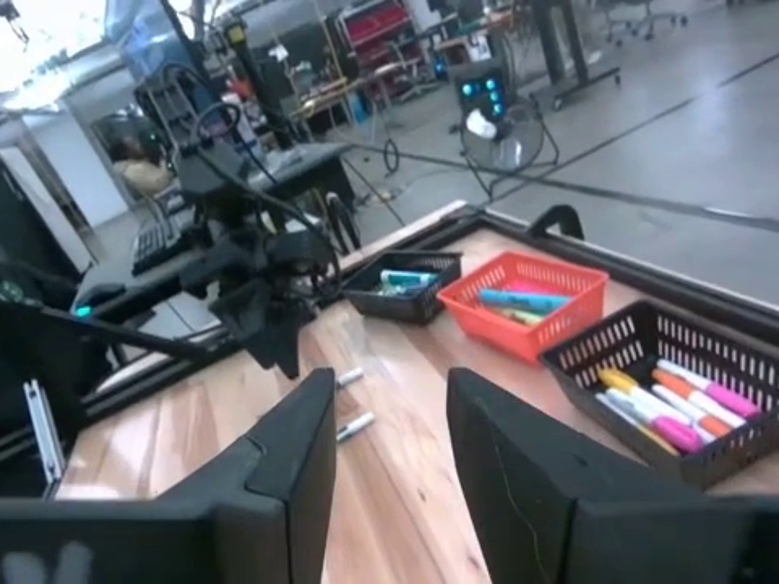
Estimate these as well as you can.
<question>The black basket at (643,333): still ahead of the fingertips after they advance 79 centimetres in the direction they face?</question>
<answer>No</answer>
<question>How far does the hand need to go straight ahead to be even with the marker at (734,403) in cm?</question>
<answer>23 centimetres along the approach axis.</answer>
<question>In which lateral direction, left or right, does the marker at (734,403) sit relative to the gripper?</question>
<answer>Right, as far as I can tell.</answer>
<question>Which way, and how far, should the hand shift sideways to be centered on the black basket at (643,333) in cm?</question>
<answer>It comes to 25 centimetres to the right.</answer>
<question>Would you say the end effector should go up or down, in its camera view, to point directly at the marker at (734,403)?</question>
<answer>Down, toward the marker at (734,403).</answer>
